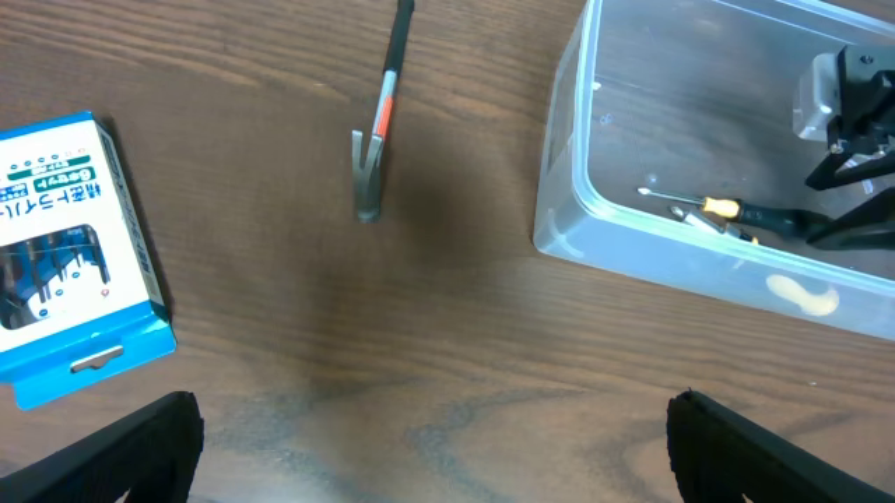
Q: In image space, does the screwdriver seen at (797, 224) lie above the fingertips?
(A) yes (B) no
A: (A) yes
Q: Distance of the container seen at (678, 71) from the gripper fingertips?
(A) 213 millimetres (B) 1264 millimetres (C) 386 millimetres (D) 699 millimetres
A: (C) 386 millimetres
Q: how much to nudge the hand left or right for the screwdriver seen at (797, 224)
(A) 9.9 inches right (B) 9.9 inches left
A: (A) 9.9 inches right
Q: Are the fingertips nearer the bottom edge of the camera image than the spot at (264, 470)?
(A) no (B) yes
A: (A) no
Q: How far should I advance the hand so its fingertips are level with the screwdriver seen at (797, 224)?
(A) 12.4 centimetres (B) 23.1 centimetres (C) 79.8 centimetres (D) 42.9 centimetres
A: (B) 23.1 centimetres
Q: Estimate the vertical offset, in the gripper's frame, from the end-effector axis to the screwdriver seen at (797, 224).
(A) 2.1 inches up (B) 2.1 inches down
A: (B) 2.1 inches down
